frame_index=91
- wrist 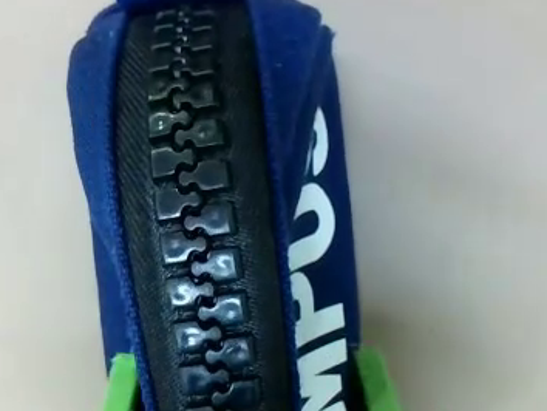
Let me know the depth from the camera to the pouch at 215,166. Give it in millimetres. 99 millimeters
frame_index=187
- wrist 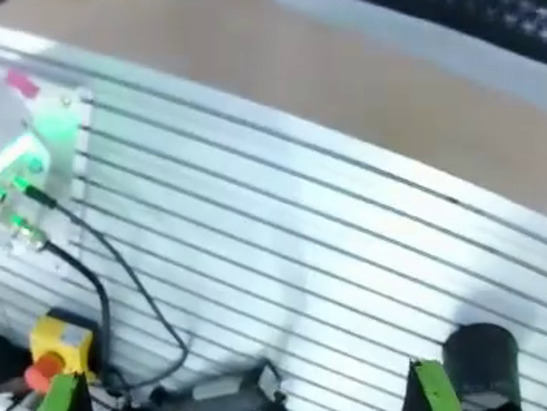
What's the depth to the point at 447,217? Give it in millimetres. 492 millimeters
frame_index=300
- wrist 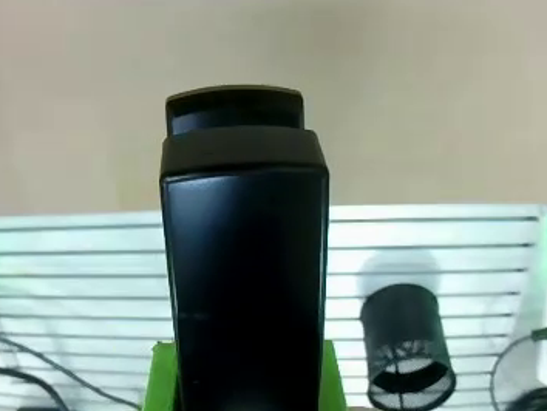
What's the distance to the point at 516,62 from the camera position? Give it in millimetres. 271 millimeters
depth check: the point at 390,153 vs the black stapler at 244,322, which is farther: the point at 390,153
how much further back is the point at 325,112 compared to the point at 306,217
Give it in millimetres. 199 millimeters
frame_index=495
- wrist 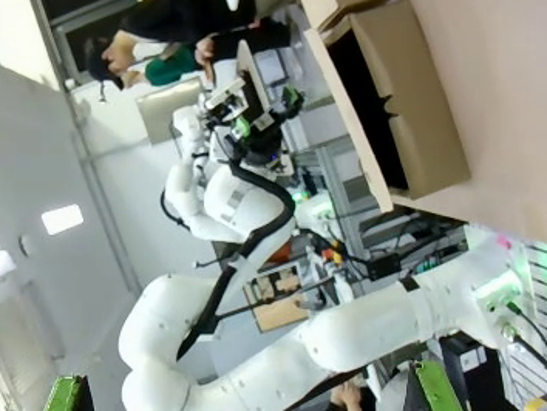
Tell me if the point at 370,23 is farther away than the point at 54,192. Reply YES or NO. NO
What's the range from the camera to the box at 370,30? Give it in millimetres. 659 millimeters
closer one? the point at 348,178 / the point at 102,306 the point at 348,178
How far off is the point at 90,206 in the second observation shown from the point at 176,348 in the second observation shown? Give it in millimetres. 197 millimeters
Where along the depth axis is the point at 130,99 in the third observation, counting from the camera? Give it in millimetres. 291 millimeters
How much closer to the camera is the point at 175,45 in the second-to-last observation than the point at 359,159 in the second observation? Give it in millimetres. 217 millimeters
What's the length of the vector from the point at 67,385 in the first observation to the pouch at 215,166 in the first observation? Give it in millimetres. 132 millimeters
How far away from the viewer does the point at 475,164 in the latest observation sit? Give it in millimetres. 668 millimeters
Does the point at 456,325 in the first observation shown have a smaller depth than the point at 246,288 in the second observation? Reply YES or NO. YES
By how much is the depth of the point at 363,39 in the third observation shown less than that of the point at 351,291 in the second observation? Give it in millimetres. 281 millimeters
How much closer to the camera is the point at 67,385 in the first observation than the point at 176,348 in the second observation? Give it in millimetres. 453 millimeters
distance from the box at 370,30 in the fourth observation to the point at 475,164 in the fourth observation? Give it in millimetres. 207 millimeters
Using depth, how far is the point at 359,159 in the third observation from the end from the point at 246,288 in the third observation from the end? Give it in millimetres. 185 millimeters
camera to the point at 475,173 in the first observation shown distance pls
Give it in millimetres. 189 millimeters
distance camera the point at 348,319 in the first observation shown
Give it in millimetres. 174 millimeters
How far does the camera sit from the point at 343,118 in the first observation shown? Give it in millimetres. 186 millimeters
